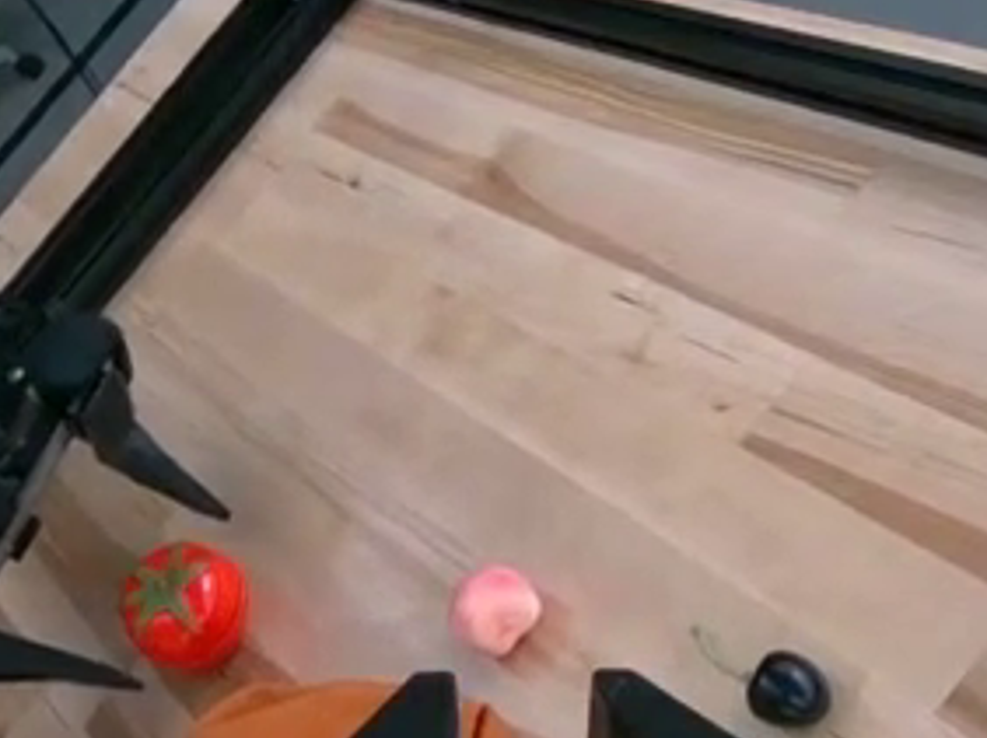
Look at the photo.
**Question:** Does the tomato near (x=183, y=596) measure less than 30 mm from side to side?
**Answer:** no

**Question:** how far between the small pink fruit near (x=495, y=603) and the tomato near (x=183, y=596)
Use millimeters.
**Answer:** 138

**Question:** distance camera the small pink fruit near (x=495, y=603)
Use millimeters.
**Answer:** 418

**Question:** Report the depth value at the tomato near (x=183, y=596). Use millimeters.
**Answer:** 472

